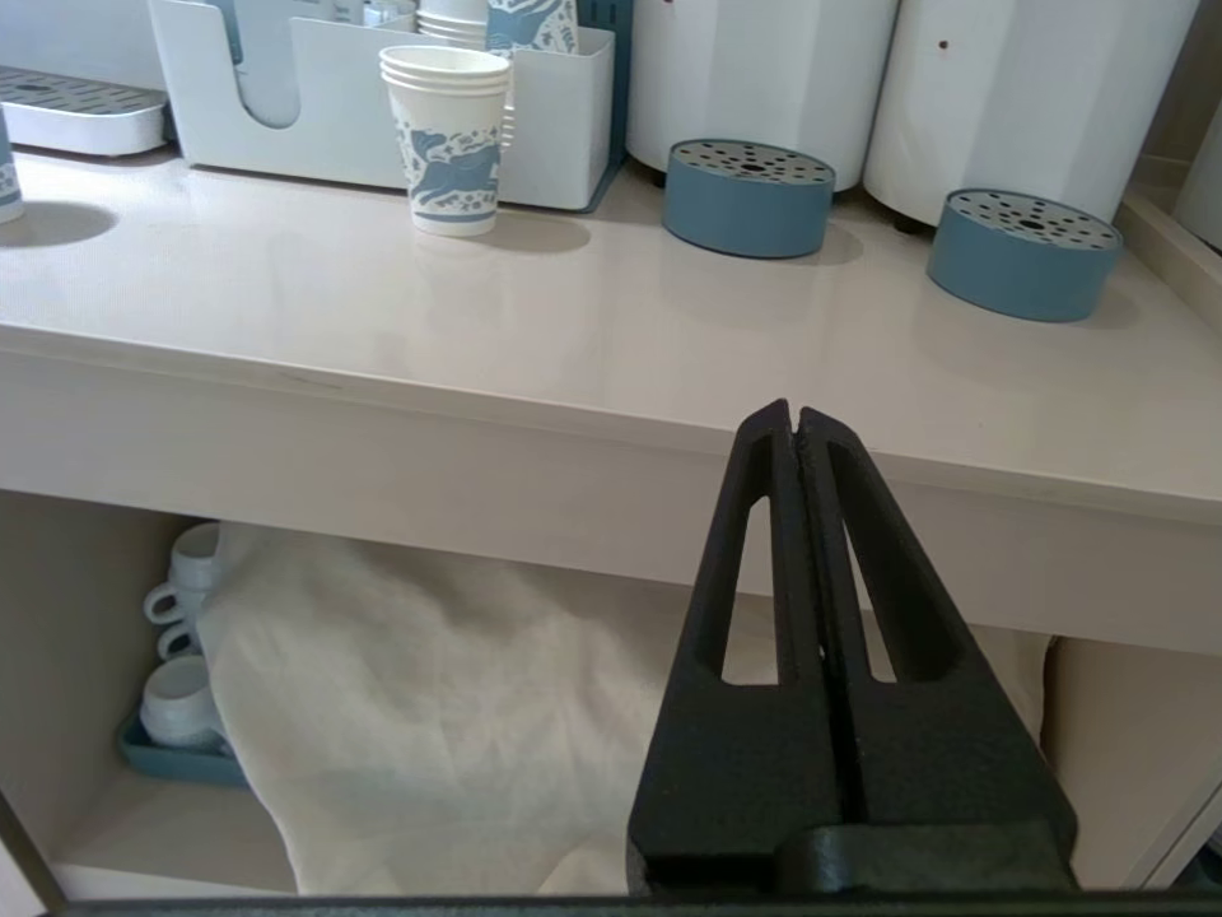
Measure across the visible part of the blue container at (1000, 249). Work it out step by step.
Actual span: about 11.2 cm
Edge pixels: (937, 232), (1106, 278)
Apparent span = sqrt((1106 - 937)^2 + (278 - 232)^2) = 175 px
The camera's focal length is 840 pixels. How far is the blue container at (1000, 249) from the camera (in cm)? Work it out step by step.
Distance = focal length * actual span / apparent span = 840 * 11.2 / 175 = 53.8 cm
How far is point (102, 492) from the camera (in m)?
0.43
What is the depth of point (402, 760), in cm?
67.5
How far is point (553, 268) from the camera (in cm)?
51.0
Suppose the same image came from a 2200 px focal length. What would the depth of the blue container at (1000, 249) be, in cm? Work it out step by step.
Distance = focal length * actual span / apparent span = 2200 * 11.2 / 175 = 140.8 cm
